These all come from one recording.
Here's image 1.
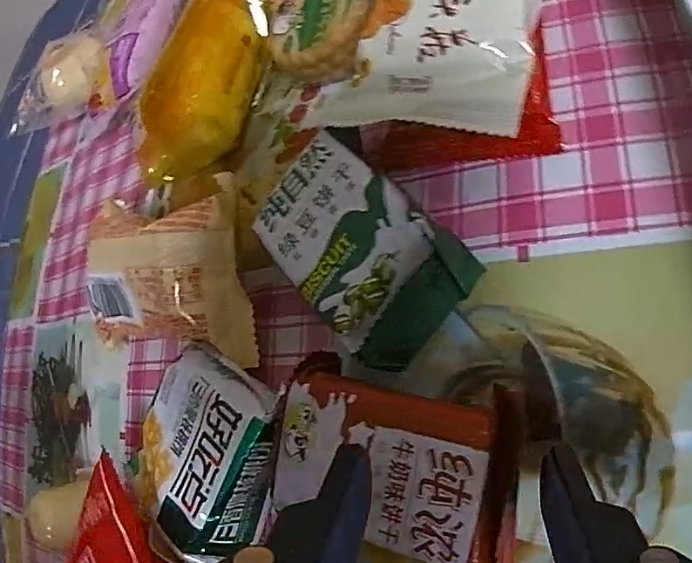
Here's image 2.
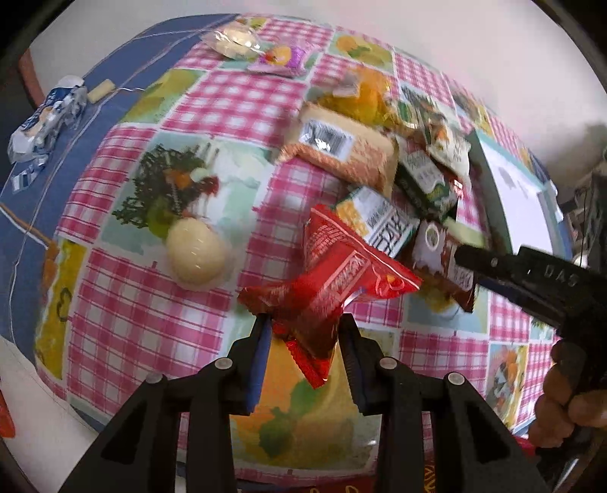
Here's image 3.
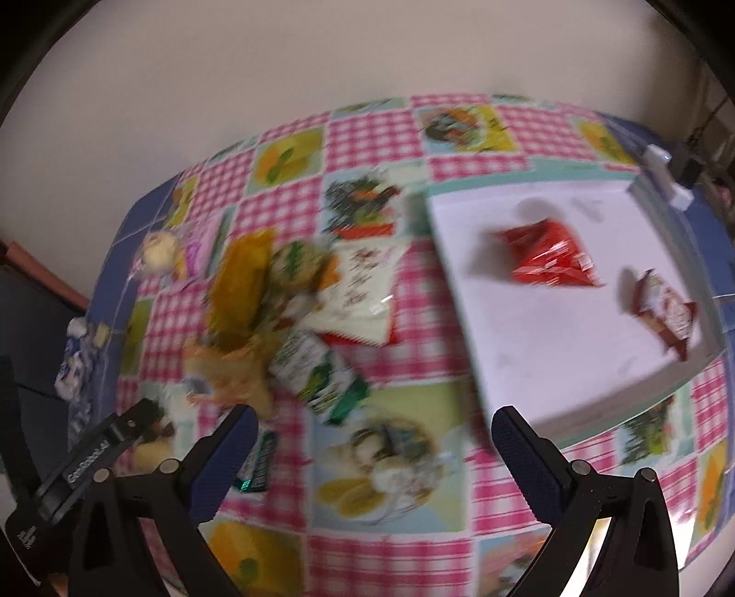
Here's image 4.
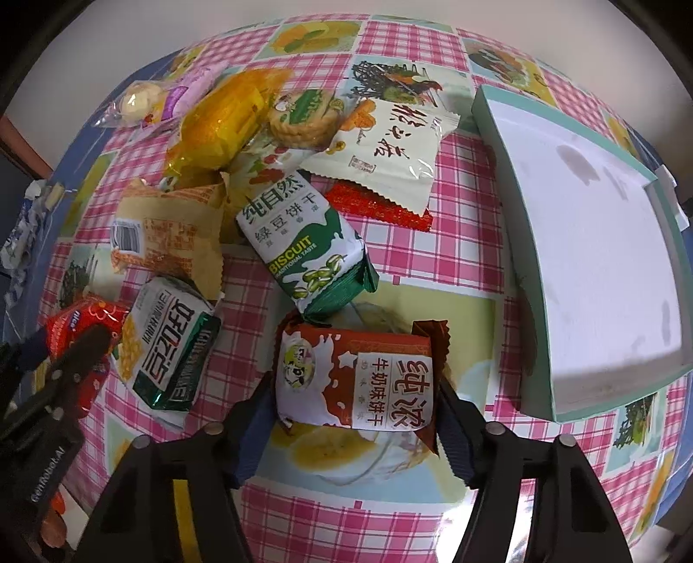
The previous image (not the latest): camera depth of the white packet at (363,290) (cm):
20.5
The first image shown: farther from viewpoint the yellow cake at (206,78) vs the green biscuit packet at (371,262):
yellow cake
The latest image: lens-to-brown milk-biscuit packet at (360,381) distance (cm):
9.8
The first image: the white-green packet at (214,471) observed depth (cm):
15.7
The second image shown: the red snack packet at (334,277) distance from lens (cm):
10.4
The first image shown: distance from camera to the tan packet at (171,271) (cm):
17.8
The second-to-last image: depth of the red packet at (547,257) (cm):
16.1
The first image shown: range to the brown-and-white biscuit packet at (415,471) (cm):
12.2
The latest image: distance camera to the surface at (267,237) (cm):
11.3
